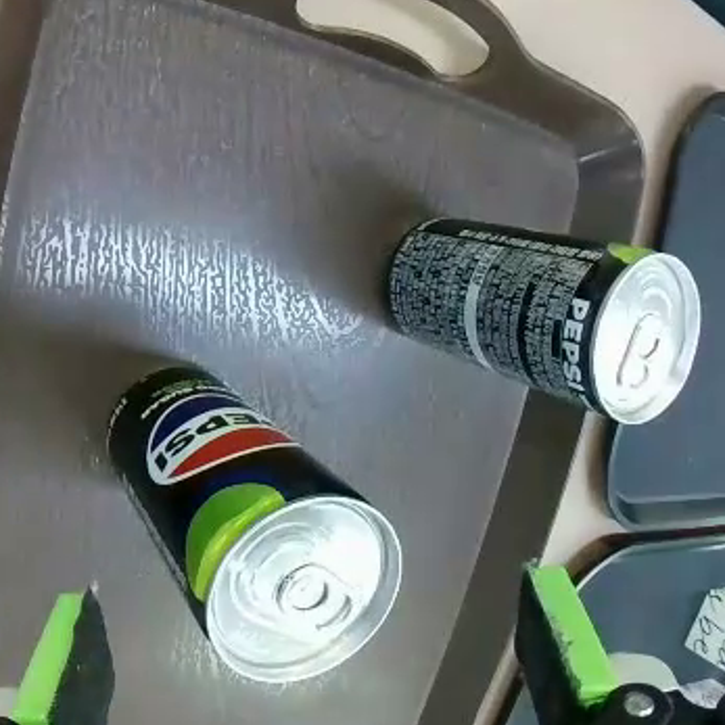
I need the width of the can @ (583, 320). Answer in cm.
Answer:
4.8cm
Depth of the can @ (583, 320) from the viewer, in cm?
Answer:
19.8cm
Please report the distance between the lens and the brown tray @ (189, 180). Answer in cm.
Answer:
25.1cm
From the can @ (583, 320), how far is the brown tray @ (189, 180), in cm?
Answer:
13.9cm
